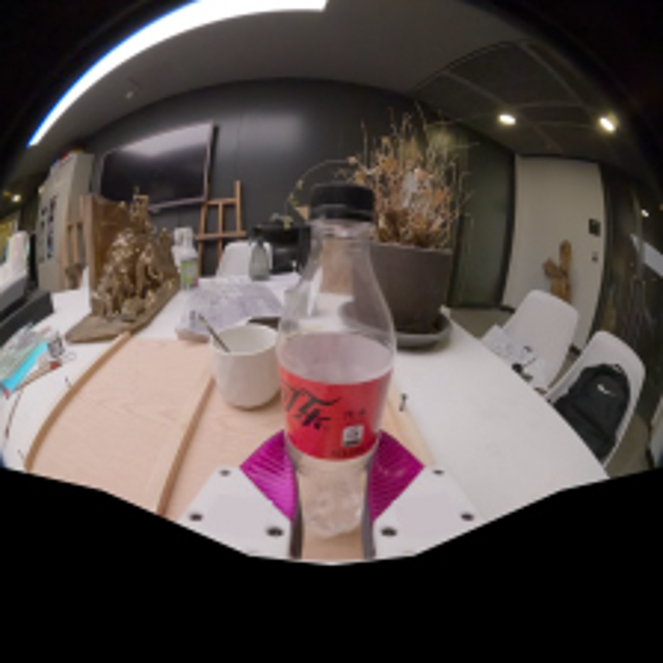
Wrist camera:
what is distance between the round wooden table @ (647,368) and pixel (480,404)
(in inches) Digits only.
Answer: Not found.
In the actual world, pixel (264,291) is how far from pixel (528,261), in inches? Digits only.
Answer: 155.6
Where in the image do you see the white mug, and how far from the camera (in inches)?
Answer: (247,362), 10.8 in
